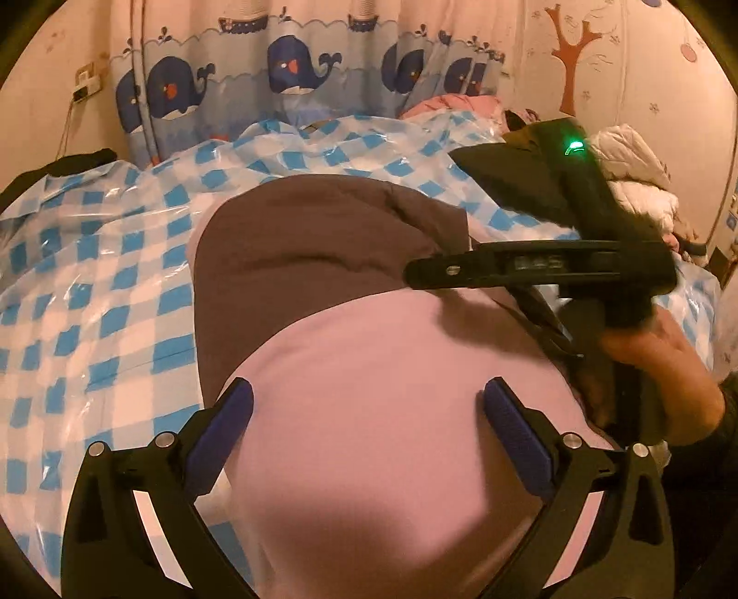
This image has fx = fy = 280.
the surface at (256, 164) distance from lens - 57.5 centimeters
the surface at (321, 91) distance from lens - 79.4 centimeters
farthest of the surface at (300, 108) and the surface at (404, 117) - the surface at (404, 117)
which nearer the surface at (197, 395) vs the surface at (179, 259) - the surface at (197, 395)
distance camera to the surface at (479, 89) - 105.5 centimeters
